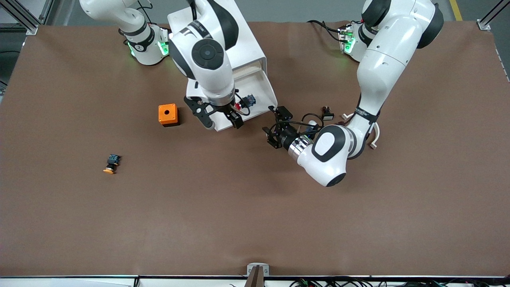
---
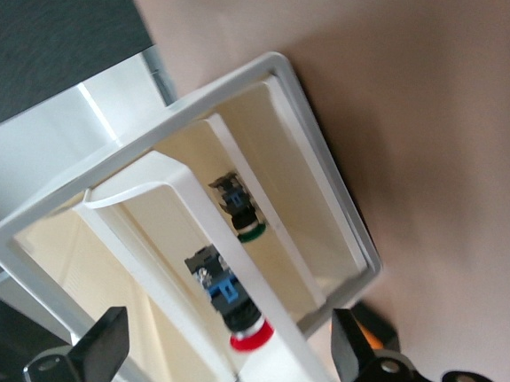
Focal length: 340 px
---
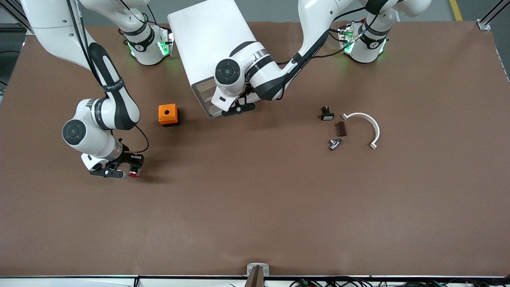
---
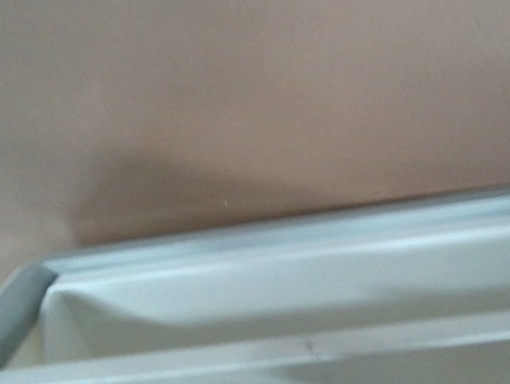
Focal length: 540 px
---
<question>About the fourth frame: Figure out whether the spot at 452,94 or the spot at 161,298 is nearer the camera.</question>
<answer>spot at 452,94</answer>
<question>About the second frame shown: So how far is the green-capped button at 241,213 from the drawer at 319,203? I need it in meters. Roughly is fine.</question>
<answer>0.09</answer>
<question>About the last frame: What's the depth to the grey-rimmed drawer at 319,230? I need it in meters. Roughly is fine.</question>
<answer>0.25</answer>
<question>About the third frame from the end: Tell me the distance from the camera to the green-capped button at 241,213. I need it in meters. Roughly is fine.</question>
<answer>0.39</answer>
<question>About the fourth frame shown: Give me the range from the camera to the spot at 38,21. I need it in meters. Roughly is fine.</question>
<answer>0.24</answer>
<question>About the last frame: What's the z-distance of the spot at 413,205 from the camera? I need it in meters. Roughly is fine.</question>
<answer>0.25</answer>
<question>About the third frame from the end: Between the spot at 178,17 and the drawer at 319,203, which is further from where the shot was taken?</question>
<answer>spot at 178,17</answer>
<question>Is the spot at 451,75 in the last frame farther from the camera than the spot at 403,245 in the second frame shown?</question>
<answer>no</answer>
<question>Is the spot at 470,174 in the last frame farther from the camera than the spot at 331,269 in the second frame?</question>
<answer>no</answer>
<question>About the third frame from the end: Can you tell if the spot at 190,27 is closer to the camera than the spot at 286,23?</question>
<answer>no</answer>
